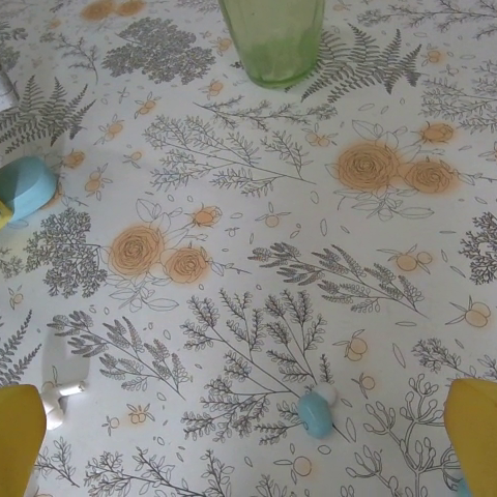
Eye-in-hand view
Trading the positions of the white earbud near [52, 393] and the green cup near [274, 33], which of them, the white earbud near [52, 393] or the green cup near [274, 33], moves to the left?
[A] the green cup
[B] the white earbud

[A]

If something is placed just left of the white earbud near [52, 393] in the picture, is it on the side of the white earbud near [52, 393] that faces the green cup near [274, 33]?
[A] no
[B] yes

[A]

